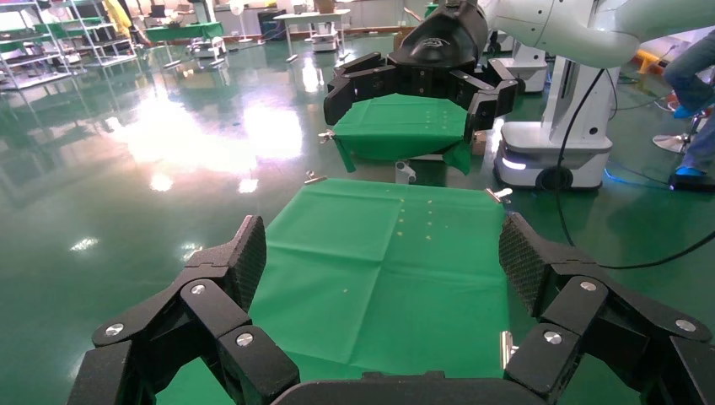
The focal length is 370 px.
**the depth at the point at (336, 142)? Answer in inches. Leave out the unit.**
59.8

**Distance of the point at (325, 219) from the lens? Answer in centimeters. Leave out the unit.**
96.6

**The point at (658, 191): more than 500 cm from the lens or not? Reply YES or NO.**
NO

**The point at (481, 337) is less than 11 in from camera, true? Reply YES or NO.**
NO

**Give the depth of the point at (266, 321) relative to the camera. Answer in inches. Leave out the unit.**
27.2

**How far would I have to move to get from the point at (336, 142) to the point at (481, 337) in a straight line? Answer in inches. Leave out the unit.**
41.1

